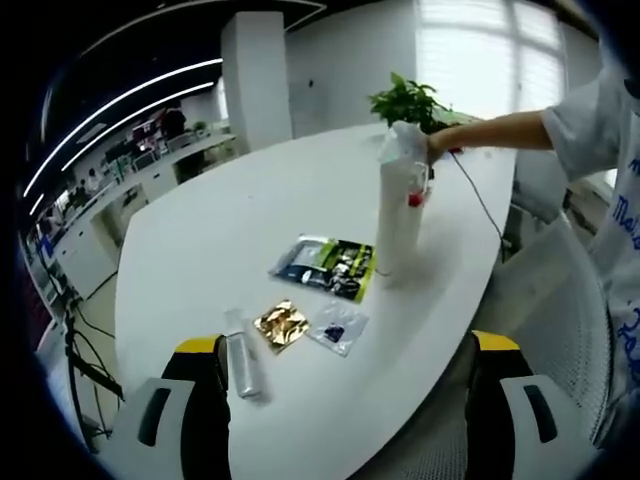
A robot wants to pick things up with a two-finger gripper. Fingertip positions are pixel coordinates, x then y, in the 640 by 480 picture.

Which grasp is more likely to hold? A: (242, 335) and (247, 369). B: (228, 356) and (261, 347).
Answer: B

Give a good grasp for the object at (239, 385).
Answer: [[229, 358], [261, 349]]

